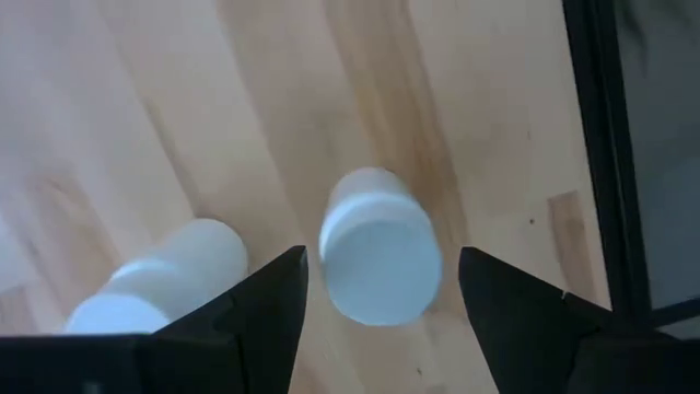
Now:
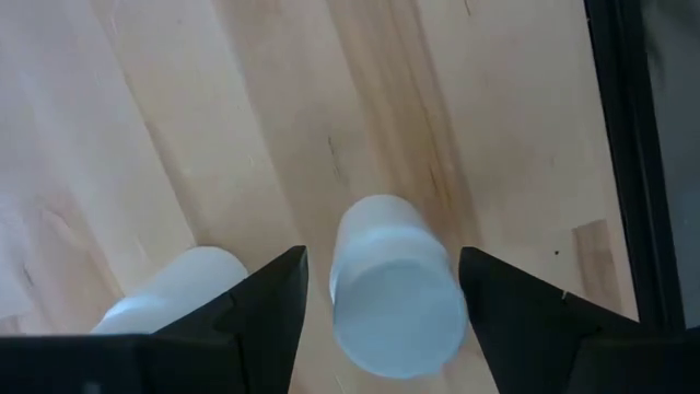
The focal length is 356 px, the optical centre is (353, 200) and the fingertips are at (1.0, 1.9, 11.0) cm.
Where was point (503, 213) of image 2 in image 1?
[483, 185]
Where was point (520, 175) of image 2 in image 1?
[498, 149]
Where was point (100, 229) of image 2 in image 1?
[100, 203]
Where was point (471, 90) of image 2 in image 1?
[455, 71]
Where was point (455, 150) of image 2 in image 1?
[439, 127]
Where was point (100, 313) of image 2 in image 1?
[102, 280]
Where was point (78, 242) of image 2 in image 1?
[79, 215]
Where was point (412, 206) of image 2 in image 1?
[399, 178]
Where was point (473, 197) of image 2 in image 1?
[455, 170]
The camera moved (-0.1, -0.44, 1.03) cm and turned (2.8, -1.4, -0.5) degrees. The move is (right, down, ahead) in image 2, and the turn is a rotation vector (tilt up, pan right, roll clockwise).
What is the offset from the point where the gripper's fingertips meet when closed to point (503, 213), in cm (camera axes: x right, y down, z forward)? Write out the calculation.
In image 1: (483, 185)
Lens distortion: small
Without the rotation = (483, 185) rotated by (-2.8, 1.4, 0.5) degrees = (493, 204)
Shift in x = 493 - 503 = -10 px
Pixels from centre = 493 - 353 = 140 px
Depth = (focal length · move right - pixels from centre · move ahead) / shift = (356 · (-0.1) - 140 · 1.03) / (-10) = (-35.6 - 144.2) / (-10) = -179.8 / (-10) = 18.0 cm
Right of the camera = (x - centre x) · depth / focal length = (503 - 353) · 18.0 / 356 = 7.6 cm
Down from the camera = (y - centre y) · depth / focal length = (213 - 200) · 18.0 / 356 = 0.7 cm
From the fingertips = (right, down, depth) - fingertips = (7.6, 0.7, 18.0) - (1.0, 1.9, 11.0) = (6.6, -1.2, 7.0) cm
Between the fingers? no
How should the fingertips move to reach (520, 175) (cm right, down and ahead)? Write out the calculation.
In image 1: (498, 149)
Lens distortion: small
Without the rotation = (498, 149) rotated by (-2.8, 1.4, 0.5) degrees = (508, 168)
Shift in x = 508 - 520 = -12 px
Pixels from centre = 508 - 353 = 155 px
Depth = (focal length · move right - pixels from centre · move ahead) / shift = (356 · (-0.1) - 155 · 1.03) / (-12) = (-35.6 - 159.65) / (-12) = -195.25 / (-12) = 16.3 cm
Right of the camera = (x - centre x) · depth / focal length = (520 - 353) · 16.3 / 356 = 7.6 cm
Down from the camera = (y - centre y) · depth / focal length = (175 - 200) · 16.3 / 356 = -1.1 cm
From the fingertips = (right, down, depth) - fingertips = (7.6, -1.1, 16.3) - (1.0, 1.9, 11.0) = (6.6, -3.0, 5.3) cm
Between the fingers? no
